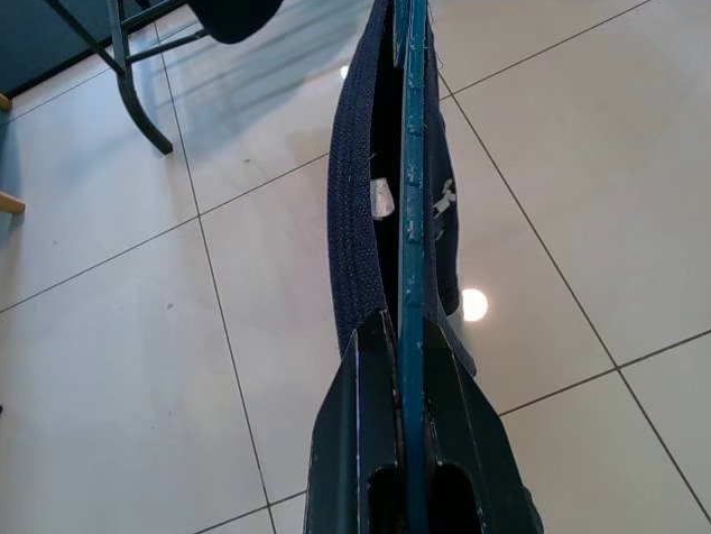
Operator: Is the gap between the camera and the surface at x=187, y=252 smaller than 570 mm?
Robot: No.
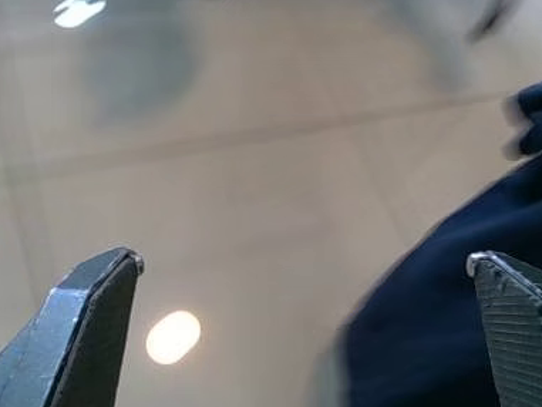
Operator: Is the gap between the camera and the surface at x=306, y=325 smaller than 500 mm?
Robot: No.
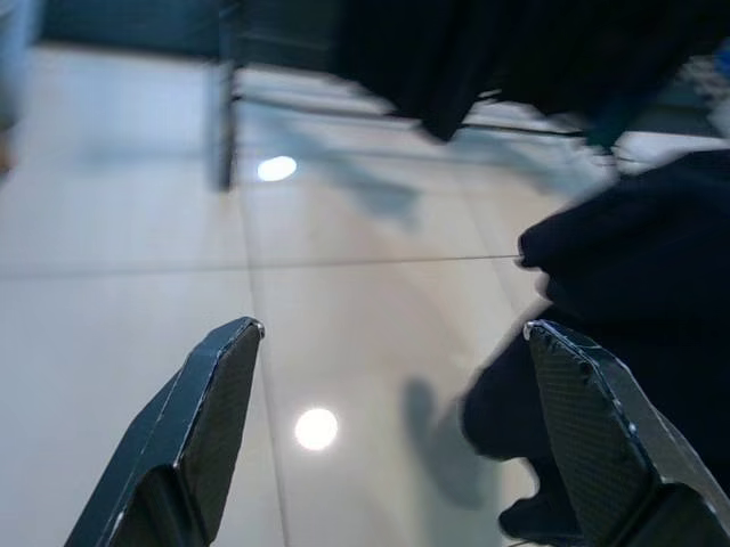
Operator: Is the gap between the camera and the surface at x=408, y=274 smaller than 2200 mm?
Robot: Yes.
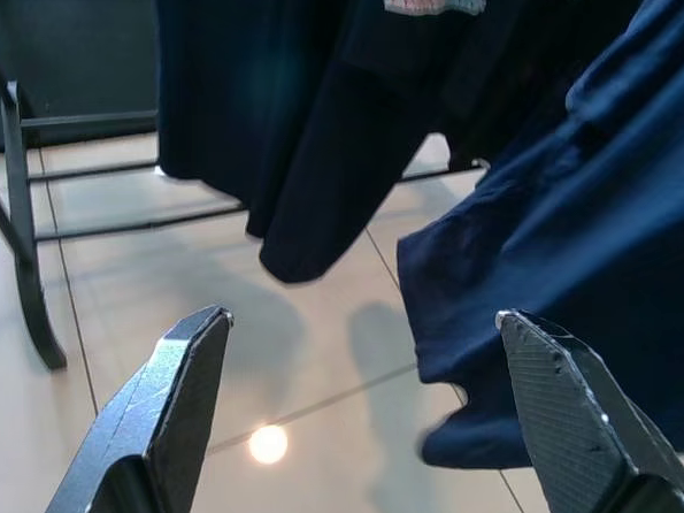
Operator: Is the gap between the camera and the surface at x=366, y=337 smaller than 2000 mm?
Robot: Yes.
